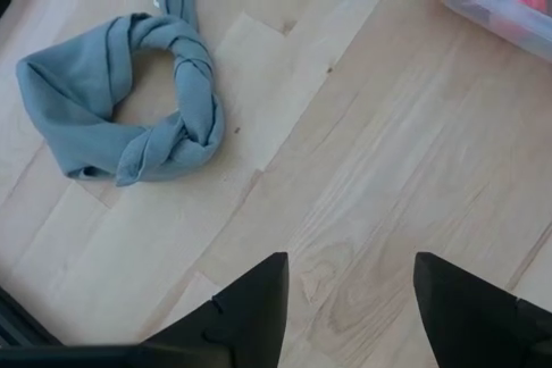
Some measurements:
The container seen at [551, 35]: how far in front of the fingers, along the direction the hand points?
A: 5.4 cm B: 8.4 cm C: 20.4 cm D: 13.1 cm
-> D
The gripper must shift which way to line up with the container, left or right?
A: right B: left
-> A
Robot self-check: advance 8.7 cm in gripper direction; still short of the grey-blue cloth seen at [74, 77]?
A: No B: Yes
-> B
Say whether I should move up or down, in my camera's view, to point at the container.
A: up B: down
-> A
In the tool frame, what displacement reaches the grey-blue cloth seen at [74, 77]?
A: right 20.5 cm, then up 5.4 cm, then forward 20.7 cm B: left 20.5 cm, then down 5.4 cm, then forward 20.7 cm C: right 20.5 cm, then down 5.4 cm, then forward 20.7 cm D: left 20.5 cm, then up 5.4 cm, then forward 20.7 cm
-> D
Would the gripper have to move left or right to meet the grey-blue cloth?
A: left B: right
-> A
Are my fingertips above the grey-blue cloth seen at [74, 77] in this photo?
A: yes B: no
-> B
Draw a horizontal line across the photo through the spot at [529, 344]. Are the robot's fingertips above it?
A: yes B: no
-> A
